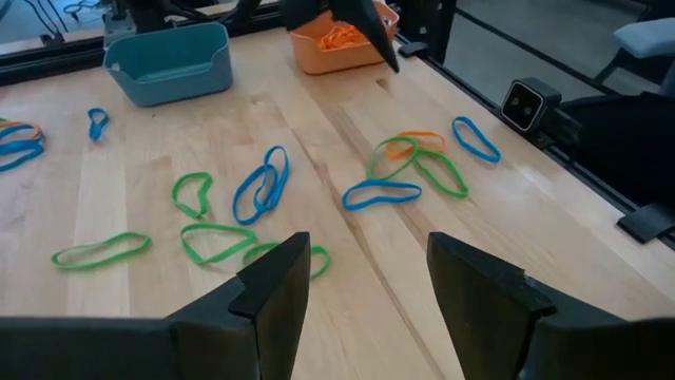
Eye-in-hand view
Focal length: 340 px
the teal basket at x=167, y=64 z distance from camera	50 centimetres
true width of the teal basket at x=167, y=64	14 centimetres
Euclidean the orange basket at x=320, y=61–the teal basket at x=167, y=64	23 centimetres
